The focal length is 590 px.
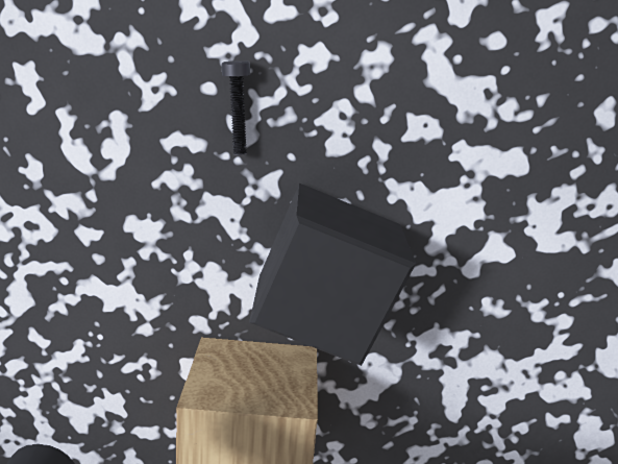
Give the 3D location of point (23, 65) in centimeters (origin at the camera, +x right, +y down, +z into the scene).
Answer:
(-7.9, -4.6, 16.0)

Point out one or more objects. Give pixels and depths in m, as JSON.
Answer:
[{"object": "bolt", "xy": [237, 101], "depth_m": 0.158}, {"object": "cube", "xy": [331, 275], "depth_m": 0.146}]

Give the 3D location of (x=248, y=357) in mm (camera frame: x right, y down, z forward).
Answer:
(-18, 38, 180)

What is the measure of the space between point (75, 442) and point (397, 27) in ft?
0.561

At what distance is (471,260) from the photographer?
0.179m

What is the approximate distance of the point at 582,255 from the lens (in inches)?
7.01

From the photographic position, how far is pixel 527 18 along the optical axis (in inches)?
6.13

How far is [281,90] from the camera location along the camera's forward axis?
16.2cm

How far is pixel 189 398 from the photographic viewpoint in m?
0.158

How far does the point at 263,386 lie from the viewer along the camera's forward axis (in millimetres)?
167

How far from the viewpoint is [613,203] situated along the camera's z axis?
17.3cm

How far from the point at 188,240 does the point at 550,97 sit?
11.0 centimetres

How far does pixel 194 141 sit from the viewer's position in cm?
16.7

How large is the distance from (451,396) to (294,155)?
0.094 meters

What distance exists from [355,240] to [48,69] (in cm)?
9.7

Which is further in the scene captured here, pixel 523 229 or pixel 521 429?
pixel 521 429

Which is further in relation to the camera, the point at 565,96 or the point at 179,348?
the point at 179,348
